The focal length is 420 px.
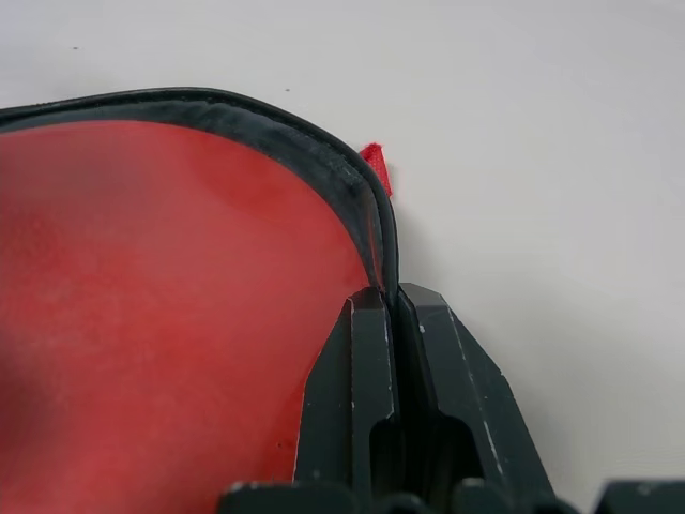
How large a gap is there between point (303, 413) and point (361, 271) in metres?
0.054

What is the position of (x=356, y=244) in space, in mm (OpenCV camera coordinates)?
(5, -3, 116)

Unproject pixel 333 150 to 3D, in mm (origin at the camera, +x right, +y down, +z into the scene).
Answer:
(-1, -33, 130)

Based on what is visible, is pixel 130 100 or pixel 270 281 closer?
pixel 270 281

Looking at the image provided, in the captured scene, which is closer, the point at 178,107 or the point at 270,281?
the point at 270,281

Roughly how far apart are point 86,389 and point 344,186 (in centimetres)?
8.7

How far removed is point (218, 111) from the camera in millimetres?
147

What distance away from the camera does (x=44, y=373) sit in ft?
0.343

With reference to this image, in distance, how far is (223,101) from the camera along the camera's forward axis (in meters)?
0.148

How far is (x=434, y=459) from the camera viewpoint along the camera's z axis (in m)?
0.062

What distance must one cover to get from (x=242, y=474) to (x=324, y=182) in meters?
0.081

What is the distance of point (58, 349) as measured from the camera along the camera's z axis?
0.352 ft

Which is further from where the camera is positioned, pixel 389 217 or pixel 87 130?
pixel 87 130

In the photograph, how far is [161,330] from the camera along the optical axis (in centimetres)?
10.7

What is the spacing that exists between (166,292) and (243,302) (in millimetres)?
23

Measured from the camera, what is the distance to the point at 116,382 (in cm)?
10.1

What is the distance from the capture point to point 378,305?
79 mm

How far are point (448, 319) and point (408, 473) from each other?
0.026 meters

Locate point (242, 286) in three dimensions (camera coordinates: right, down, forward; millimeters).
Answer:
(-25, 8, 111)

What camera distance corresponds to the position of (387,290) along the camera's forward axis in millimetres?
88

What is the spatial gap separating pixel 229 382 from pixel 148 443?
22mm
